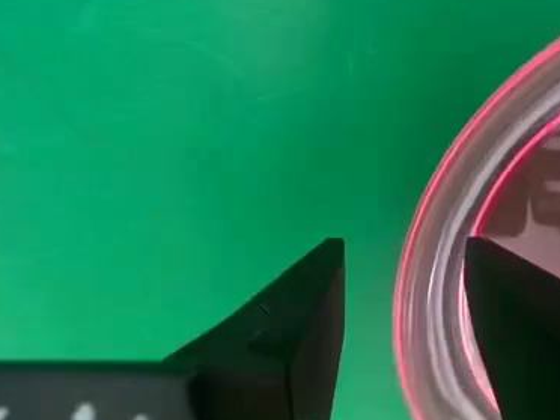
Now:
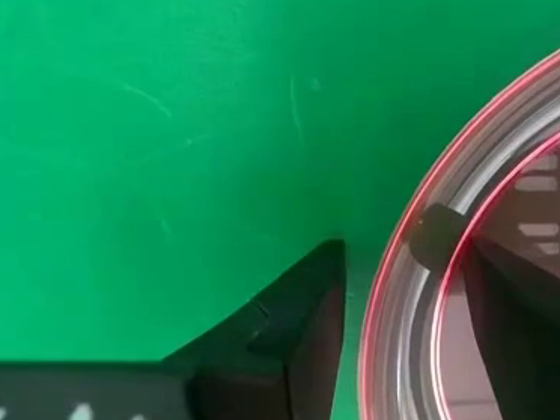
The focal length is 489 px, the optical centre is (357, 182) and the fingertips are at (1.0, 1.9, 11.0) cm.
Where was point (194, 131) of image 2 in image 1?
[263, 91]
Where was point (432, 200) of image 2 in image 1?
[460, 164]
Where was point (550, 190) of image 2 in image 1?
out of view
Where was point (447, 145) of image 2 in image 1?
[475, 113]
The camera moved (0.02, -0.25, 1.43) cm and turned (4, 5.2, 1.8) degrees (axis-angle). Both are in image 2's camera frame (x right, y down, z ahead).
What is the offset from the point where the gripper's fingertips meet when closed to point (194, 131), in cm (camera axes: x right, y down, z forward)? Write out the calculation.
Match in image 1: (263, 91)
Lens distortion: small
Without the rotation = (263, 91) rotated by (-4, -5.2, -1.8) degrees = (215, 128)
Parallax in x = 215 - 194 = 21 px
Pixels from centre = 215 - 357 = -142 px
Depth = (focal length * move right - pixels from centre * move ahead) / parallax = (489 * 0.02 - (-142) * 1.43) / 21 = (9.78 - (-203.06)) / 21 = 212.84 / 21 = 10.1 cm
Right of the camera = (x - centre x) * depth / focal length = (194 - 357) * 10.1 / 489 = -3.4 cm
Down from the camera = (y - centre y) * depth / focal length = (131 - 182) * 10.1 / 489 = -1.1 cm
Offset = (right, down, depth) - fingertips = (-3.4, -1.1, 10.1) - (1.0, 1.9, 11.0) = (-4.4, -3.0, -0.9) cm
Between the fingers? no
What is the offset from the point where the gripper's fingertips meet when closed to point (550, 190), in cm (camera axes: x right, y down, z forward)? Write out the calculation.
Match in image 1: out of view, so can't triangulate
Depth by eye ≈ 11.1 cm
Right of the camera = (x - centre x) * depth / focal length = (550 - 357) * 11.1 / 489 = 4.4 cm
Down from the camera = (y - centre y) * depth / focal length = (190 - 182) * 11.1 / 489 = 0.2 cm
Offset = (right, down, depth) - fingertips = (4.4, 0.2, 11.1) - (1.0, 1.9, 11.0) = (3.4, -1.7, 0.1) cm
Between the fingers? maybe
